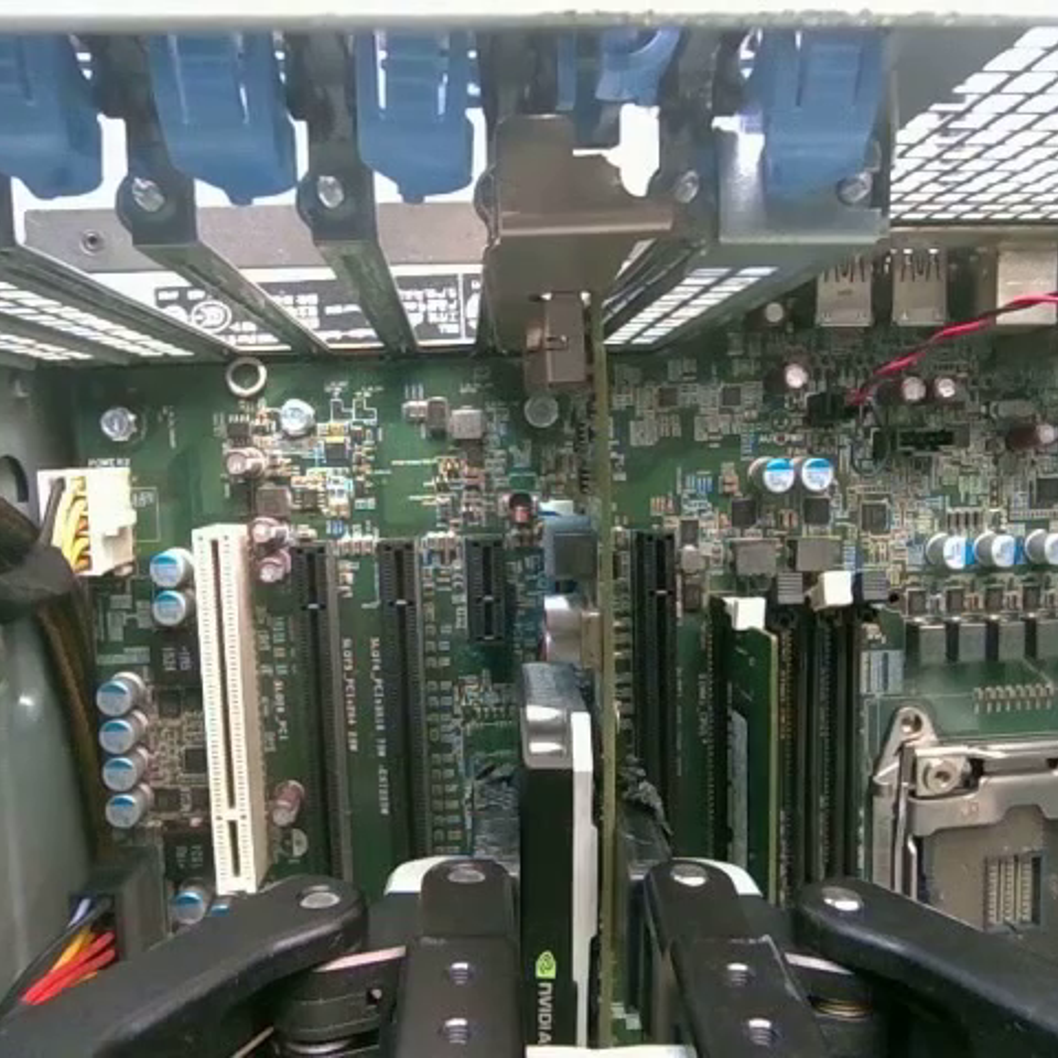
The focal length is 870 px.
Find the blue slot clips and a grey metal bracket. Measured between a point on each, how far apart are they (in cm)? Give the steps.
Blue slot clips: pixel (413, 100), depth ≈ 8.6 cm
Grey metal bracket: pixel (565, 243), depth ≈ 10.6 cm
Offset across the image ≈ 1.8 cm
Depth offset = 10.6 − 8.6 = 2.0 cm
Total distance = √(offset across the image² + depth offset²) = √(1.8² + 2.0²) = 2.7 cm
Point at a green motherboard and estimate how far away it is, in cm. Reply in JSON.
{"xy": [435, 441], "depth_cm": 20.8}
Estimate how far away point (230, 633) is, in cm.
19.9
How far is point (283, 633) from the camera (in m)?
0.21
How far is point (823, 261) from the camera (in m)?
0.11
